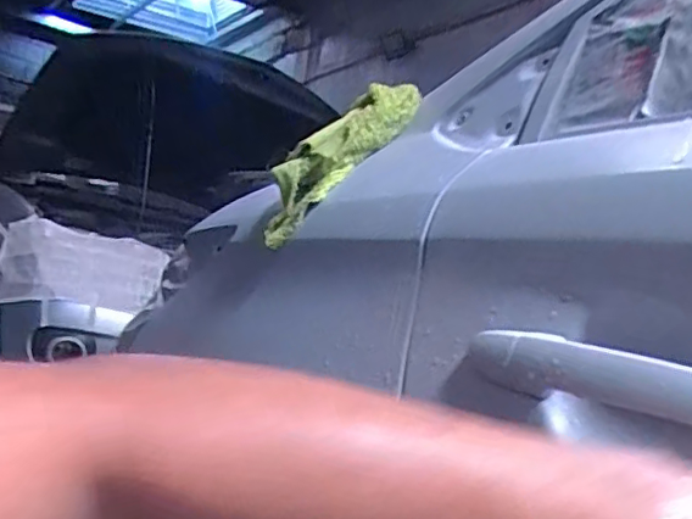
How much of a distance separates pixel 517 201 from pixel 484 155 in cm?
7.4

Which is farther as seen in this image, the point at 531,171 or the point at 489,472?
the point at 531,171

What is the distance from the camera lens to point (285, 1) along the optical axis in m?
2.776

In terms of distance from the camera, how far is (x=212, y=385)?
284 mm

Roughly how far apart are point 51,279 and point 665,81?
1741 mm

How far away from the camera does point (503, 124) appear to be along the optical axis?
0.618 metres

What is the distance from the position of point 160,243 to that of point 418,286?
5.644 ft

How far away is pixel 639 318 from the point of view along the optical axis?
392 mm

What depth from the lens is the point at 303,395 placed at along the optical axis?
29.0 centimetres

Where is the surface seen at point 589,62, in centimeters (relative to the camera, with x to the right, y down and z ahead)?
(20.3, -16.4, 56.9)

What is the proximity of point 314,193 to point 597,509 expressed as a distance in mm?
518

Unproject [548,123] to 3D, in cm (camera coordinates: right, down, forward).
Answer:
(16.9, -11.3, 56.8)

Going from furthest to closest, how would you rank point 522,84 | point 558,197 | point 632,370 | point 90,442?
1. point 522,84
2. point 558,197
3. point 632,370
4. point 90,442

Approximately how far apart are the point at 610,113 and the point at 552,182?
0.086 metres

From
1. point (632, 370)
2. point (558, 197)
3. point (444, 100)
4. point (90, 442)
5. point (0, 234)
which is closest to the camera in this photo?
point (90, 442)

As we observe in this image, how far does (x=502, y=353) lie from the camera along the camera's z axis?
0.428 m

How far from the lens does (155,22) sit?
272.1 cm

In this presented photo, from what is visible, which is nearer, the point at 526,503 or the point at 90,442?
the point at 90,442

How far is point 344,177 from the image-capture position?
0.762 meters

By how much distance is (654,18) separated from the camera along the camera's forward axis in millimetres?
529

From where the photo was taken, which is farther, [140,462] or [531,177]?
[531,177]

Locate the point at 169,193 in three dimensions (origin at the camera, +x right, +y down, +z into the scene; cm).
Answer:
(-69.7, -26.3, 270.0)

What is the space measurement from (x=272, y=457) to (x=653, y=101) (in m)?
0.385
